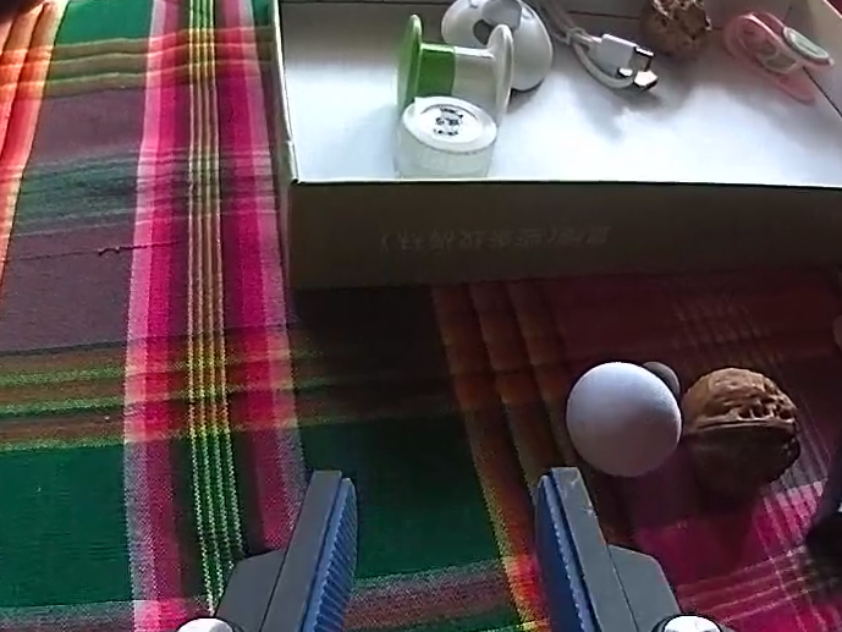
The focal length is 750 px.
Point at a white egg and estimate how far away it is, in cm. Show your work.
Position in the image: (622, 416)
Endpoints: (566, 412), (680, 426)
Size in the image = √((680 − 566)² + (426 − 412)²) = 115 px
True size ≈ 2.5 cm
Distance = focal length × true size / size in the image = 750 × 2.5 / 115 = 16.3 cm
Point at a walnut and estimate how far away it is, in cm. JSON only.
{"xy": [737, 421], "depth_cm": 15.2}
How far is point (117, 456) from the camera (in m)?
0.148
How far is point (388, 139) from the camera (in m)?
0.223
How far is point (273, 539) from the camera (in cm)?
14.3
